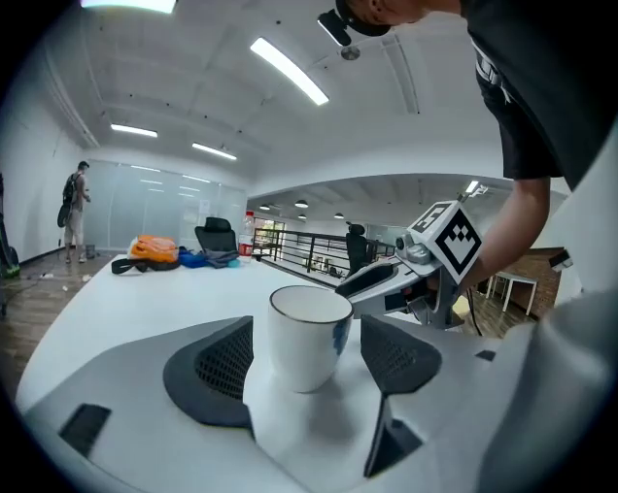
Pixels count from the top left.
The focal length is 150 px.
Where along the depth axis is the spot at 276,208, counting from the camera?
Approximately 617 centimeters
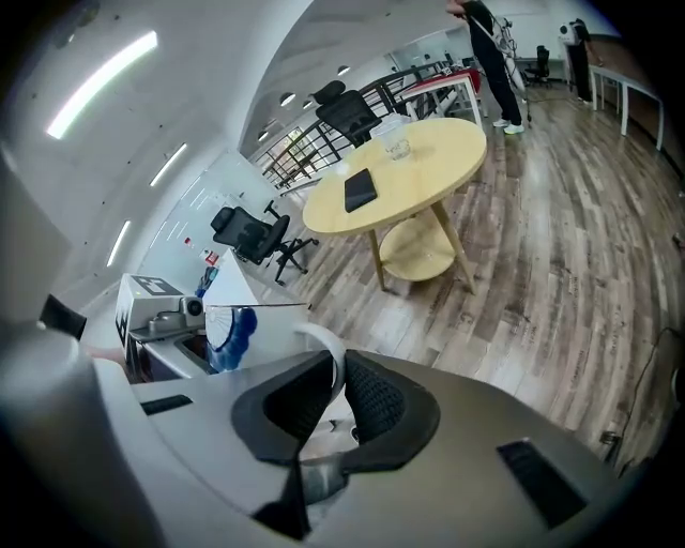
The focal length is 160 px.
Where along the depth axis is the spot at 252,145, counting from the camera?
Approximately 481 centimeters
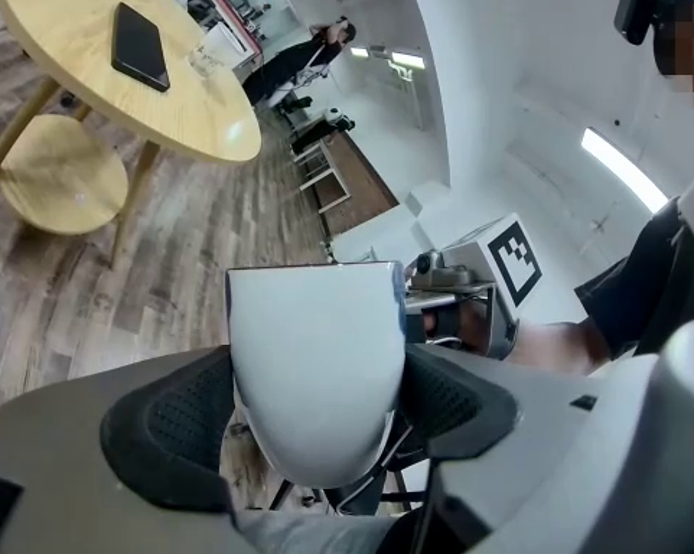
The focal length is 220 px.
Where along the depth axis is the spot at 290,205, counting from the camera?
Approximately 289 centimeters
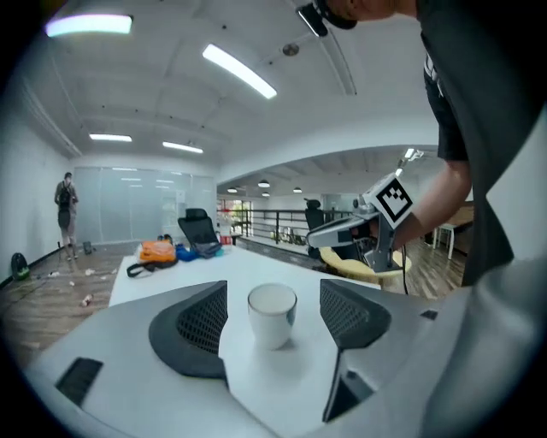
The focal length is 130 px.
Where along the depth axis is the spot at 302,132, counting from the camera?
Approximately 273 centimeters
